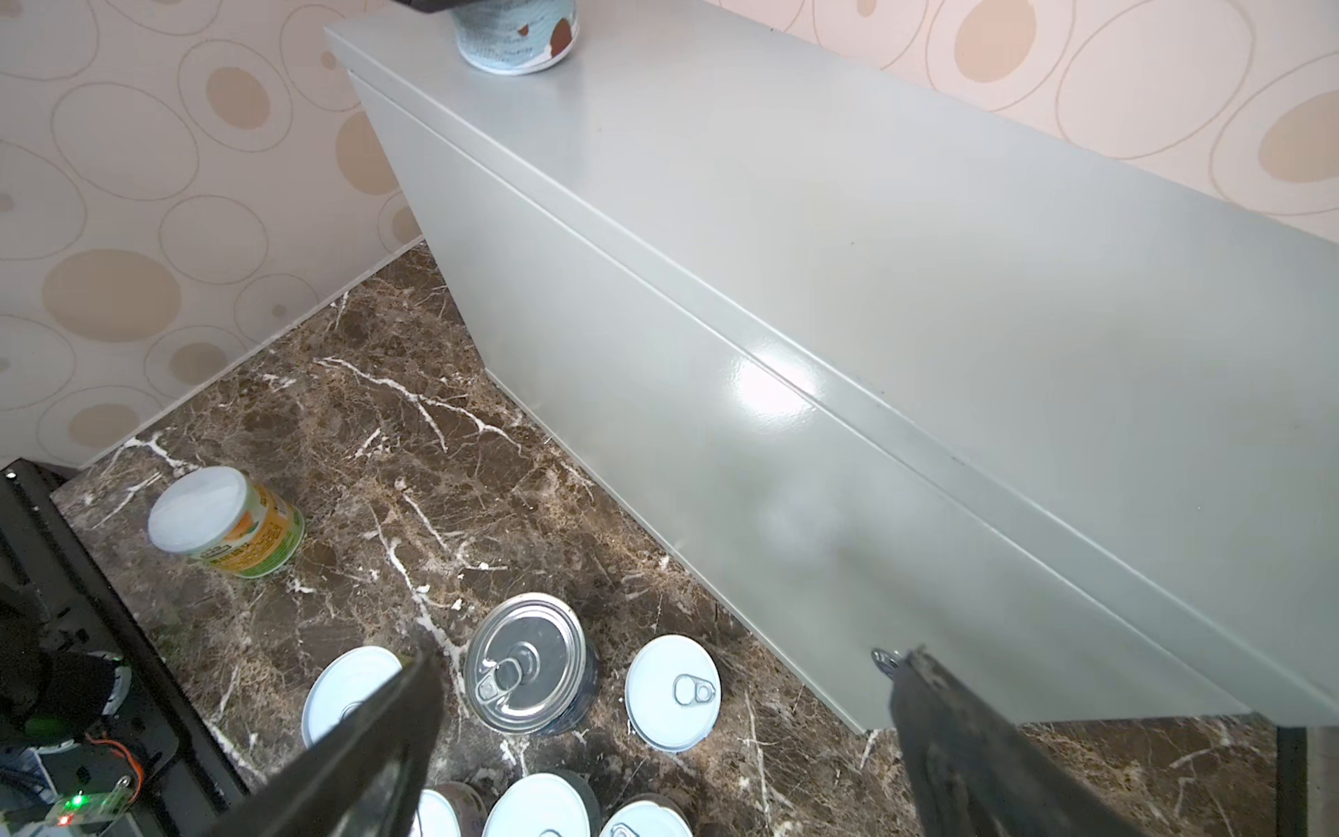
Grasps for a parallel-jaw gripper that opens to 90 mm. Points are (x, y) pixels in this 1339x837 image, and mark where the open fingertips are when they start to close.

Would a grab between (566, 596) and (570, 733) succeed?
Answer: Yes

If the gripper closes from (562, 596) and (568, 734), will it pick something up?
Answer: Yes

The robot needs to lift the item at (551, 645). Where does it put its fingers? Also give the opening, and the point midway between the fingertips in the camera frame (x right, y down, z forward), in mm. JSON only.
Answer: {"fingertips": [[547, 740], [569, 599]], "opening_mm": 90, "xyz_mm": [-84, 181, 358]}

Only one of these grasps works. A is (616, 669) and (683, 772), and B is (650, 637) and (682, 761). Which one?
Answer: B

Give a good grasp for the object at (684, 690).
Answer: [[621, 703], [724, 700]]

